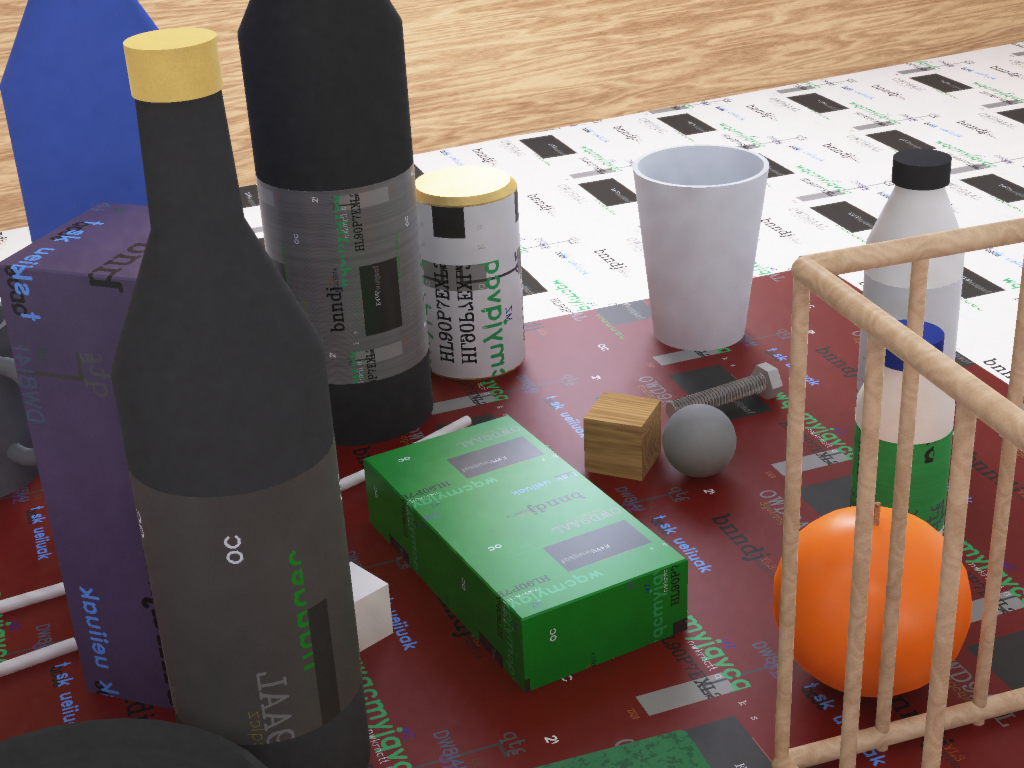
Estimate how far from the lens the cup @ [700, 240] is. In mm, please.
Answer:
904
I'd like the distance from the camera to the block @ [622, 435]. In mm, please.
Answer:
797
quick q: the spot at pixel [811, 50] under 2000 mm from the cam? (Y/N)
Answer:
N.
